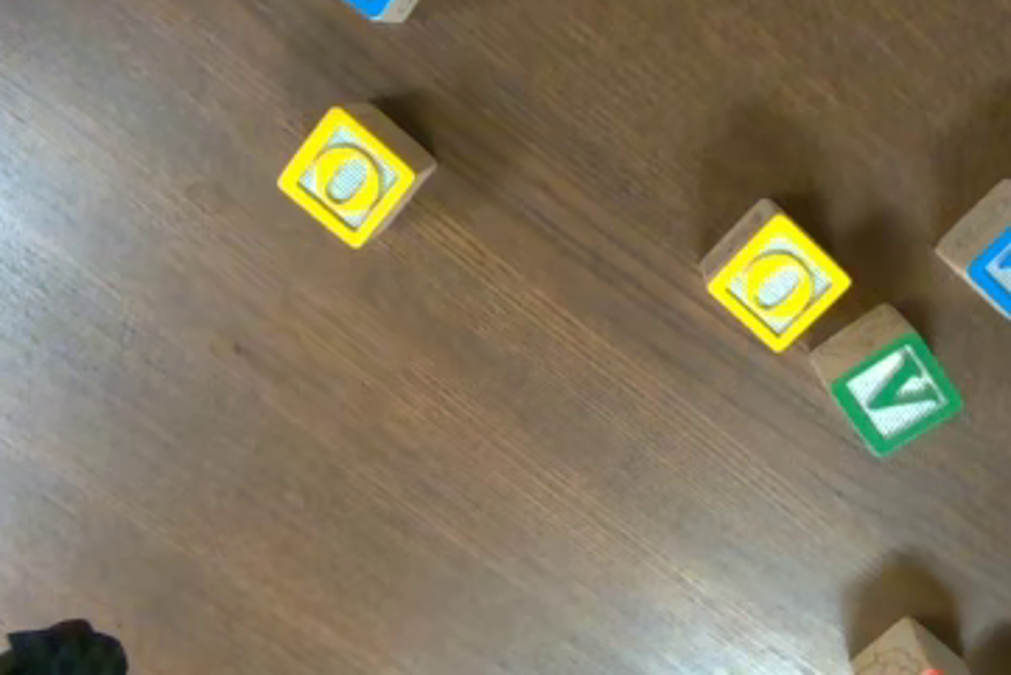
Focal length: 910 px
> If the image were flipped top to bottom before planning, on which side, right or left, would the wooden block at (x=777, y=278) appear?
Right
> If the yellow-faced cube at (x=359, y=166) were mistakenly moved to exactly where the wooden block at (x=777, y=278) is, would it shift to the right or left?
Right
